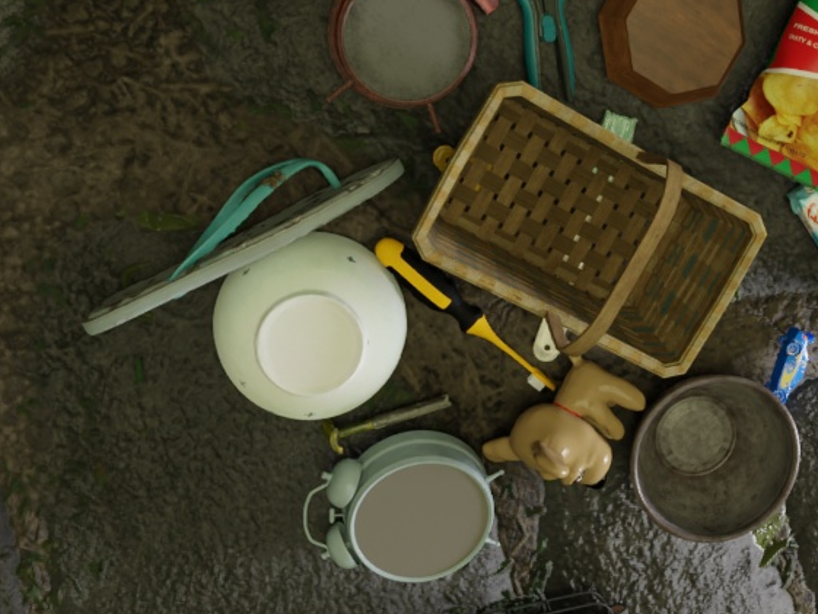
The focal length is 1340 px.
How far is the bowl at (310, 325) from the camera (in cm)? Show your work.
Edges: (212, 325), (407, 325)
Real size parallel to the image plane ≈ 15.3 cm
Apparent size = 407 - 212 = 195 px
Distance = focal length × real size / apparent size = 1340 × 15.3 / 195 = 105.1 cm
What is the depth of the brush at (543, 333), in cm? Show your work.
Edges: (622, 115), (545, 363)
Real size parallel to the image plane ≈ 21.5 cm
Apparent size = √((622 - 545)² + (363 - 115)²) = 260 px
Distance = focal length × real size / apparent size = 1340 × 21.5 / 260 = 110.8 cm
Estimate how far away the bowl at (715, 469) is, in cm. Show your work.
Edges: (630, 458), (800, 458)
Real size parallel to the image plane ≈ 14.4 cm
Apparent size = 800 - 630 = 170 px
Distance = focal length × real size / apparent size = 1340 × 14.4 / 170 = 113.5 cm
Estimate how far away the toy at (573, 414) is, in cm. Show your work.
Edges: (599, 366), (539, 475)
Real size parallel to the image plane ≈ 10.2 cm
Apparent size = √((599 - 539)² + (475 - 366)²) = 124 px
Distance = focal length × real size / apparent size = 1340 × 10.2 / 124 = 110.2 cm
